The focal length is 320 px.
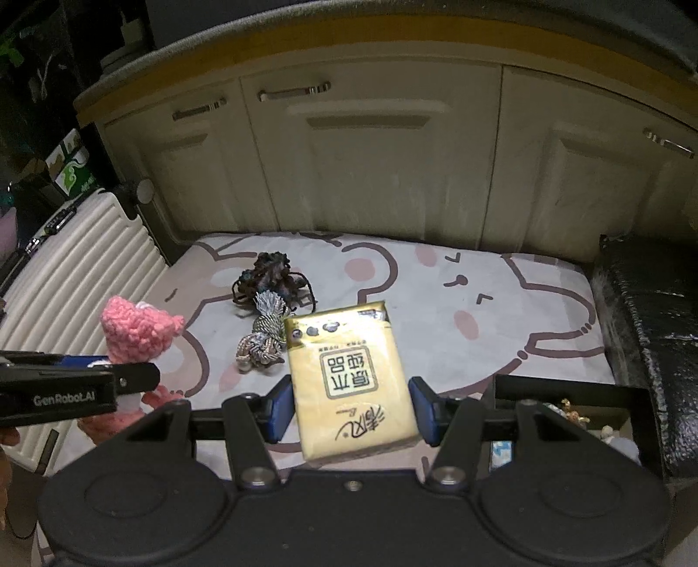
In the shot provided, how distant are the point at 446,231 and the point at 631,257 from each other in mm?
290

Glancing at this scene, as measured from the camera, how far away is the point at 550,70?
244 mm

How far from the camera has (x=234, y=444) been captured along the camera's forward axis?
0.07 metres

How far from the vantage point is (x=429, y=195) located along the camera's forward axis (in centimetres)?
43.5

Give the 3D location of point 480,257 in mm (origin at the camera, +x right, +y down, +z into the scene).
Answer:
(194, -68, 465)

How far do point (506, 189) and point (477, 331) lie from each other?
195mm

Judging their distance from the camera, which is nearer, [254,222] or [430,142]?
[430,142]

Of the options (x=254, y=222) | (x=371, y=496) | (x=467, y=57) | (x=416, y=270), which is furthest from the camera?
(x=254, y=222)

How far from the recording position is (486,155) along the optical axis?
363mm

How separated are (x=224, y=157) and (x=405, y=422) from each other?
1.723 feet

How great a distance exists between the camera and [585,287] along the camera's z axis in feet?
1.35

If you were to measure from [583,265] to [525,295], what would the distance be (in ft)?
0.42

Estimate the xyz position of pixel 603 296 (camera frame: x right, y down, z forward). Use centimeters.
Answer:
(34.6, -0.8, 35.4)

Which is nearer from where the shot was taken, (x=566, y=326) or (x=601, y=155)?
(x=601, y=155)

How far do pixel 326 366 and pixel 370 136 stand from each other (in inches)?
14.52

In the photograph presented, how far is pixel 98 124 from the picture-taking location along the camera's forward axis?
462mm

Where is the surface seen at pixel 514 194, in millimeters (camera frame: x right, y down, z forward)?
(220, -146, 388)

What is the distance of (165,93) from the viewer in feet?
1.30

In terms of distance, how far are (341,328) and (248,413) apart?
55 millimetres

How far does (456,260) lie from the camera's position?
465 millimetres

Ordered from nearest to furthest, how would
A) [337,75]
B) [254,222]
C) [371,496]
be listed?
1. [371,496]
2. [337,75]
3. [254,222]

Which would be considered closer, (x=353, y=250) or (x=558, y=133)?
(x=558, y=133)

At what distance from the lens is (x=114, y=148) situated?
512 millimetres
